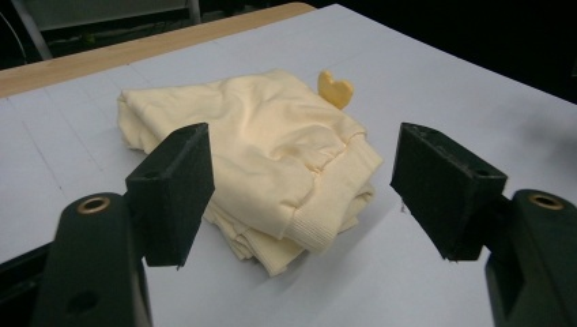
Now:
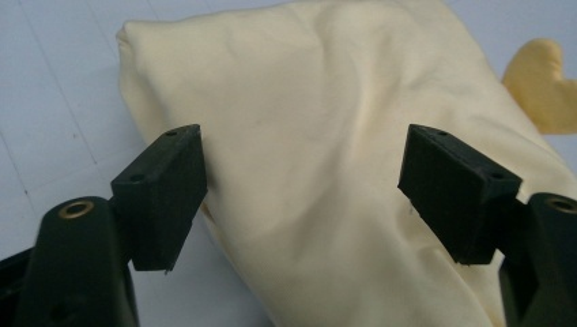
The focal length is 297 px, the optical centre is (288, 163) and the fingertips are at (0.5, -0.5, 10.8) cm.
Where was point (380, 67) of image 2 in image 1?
[253, 97]
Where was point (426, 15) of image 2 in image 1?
[276, 76]
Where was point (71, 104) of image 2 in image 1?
[86, 146]
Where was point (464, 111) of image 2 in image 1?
[295, 104]
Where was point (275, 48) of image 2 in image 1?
[196, 95]
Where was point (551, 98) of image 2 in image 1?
[332, 91]
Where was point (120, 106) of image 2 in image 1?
[116, 142]
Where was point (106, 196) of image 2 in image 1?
[121, 193]
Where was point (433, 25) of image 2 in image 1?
[279, 79]
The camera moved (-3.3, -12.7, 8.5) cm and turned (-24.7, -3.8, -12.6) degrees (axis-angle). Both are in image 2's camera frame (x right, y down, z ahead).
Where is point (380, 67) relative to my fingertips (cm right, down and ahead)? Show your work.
Match in image 1: (253, 97)
Lens distortion: small
With the camera's turn undone = (253, 97) rotated by (24.7, 3.8, 12.6) degrees = (302, -67)
Disparity in y = -67 - 67 = -134 px
Pixels from centre = -67 - 163 = -230 px
Depth = (focal length * move down - pixels from centre * move ahead) / disparity = (297 * (-12.7) - (-230) * 8.5) / (-134) = (-3771.9 - (-1955)) / (-134) = -1816.9 / (-134) = 13.6 cm
Right of the camera = (x - centre x) * depth / focal length = (380 - 288) * 13.6 / 297 = 4.2 cm
Down from the camera = (y - centre y) * depth / focal length = (67 - 163) * 13.6 / 297 = -4.4 cm
From the fingertips = (right, down, depth) - fingertips = (4.2, -4.4, 13.6) - (0.5, -0.5, 10.8) = (3.7, -3.9, 2.8) cm
Between the fingers? no
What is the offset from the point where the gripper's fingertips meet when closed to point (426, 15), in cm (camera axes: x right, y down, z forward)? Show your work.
Match in image 1: (276, 76)
Lens distortion: small
With the camera's turn undone = (276, 76) rotated by (24.7, 3.8, 12.6) degrees = (337, -93)
Disparity in y = -93 - 15 = -108 px
Pixels from centre = -93 - 163 = -256 px
Depth = (focal length * move down - pixels from centre * move ahead) / disparity = (297 * (-12.7) - (-256) * 8.5) / (-108) = (-3771.9 - (-2176)) / (-108) = -1595.9 / (-108) = 14.8 cm
Right of the camera = (x - centre x) * depth / focal length = (426 - 288) * 14.8 / 297 = 6.9 cm
Down from the camera = (y - centre y) * depth / focal length = (15 - 163) * 14.8 / 297 = -7.4 cm
From the fingertips = (right, down, depth) - fingertips = (6.9, -7.4, 14.8) - (0.5, -0.5, 10.8) = (6.4, -6.9, 4.0) cm
Between the fingers? no
